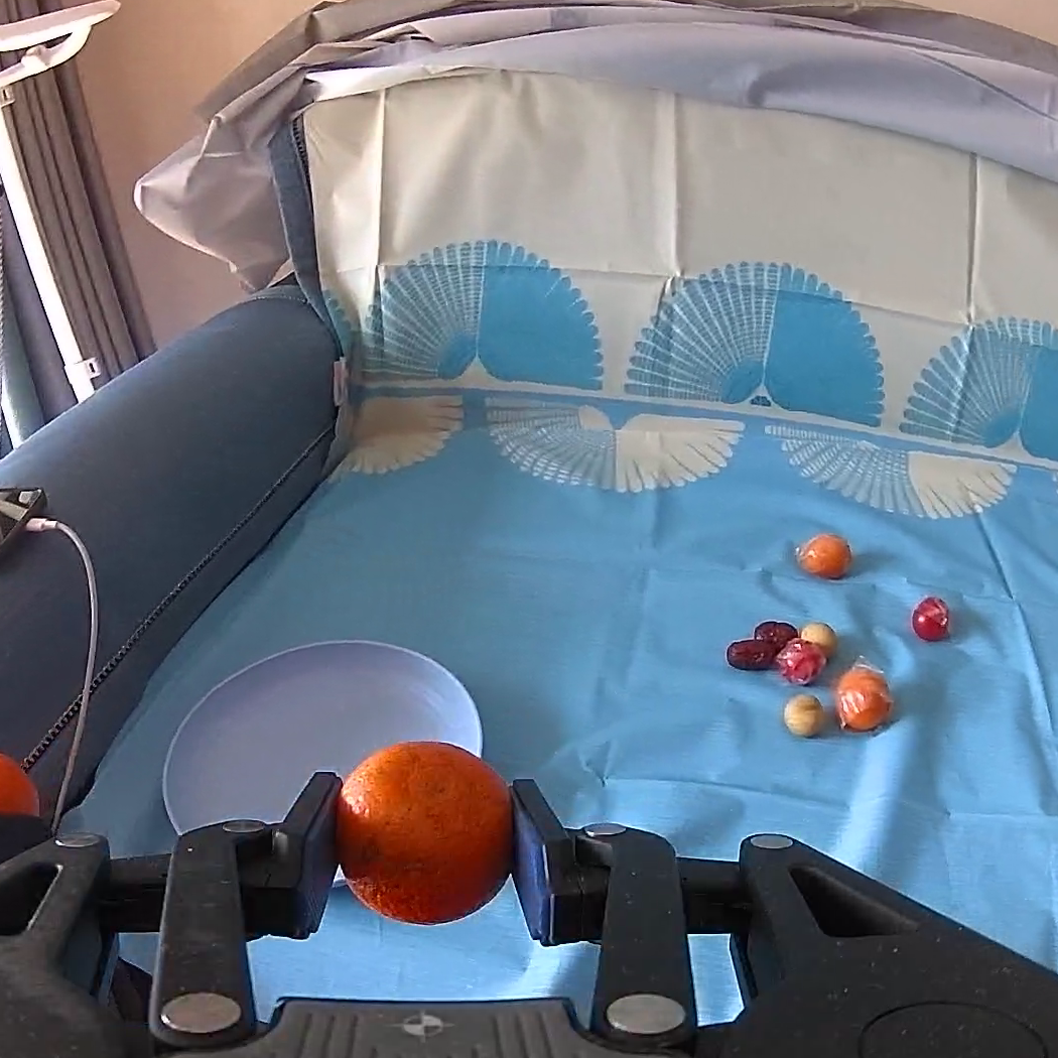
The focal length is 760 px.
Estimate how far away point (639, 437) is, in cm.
73.5
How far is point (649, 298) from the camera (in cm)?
70.0
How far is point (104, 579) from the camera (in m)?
0.510
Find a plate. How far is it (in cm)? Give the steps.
Position in the image: (311, 708)
Opposite edges: (162, 775), (455, 678)
Size in the image = √((455 − 162)² + (775 − 678)²) = 309 px
True size ≈ 20.0 cm
Depth = focal length × true size ÷ size in the image = 760 × 20.0 ÷ 309 = 49.2 cm
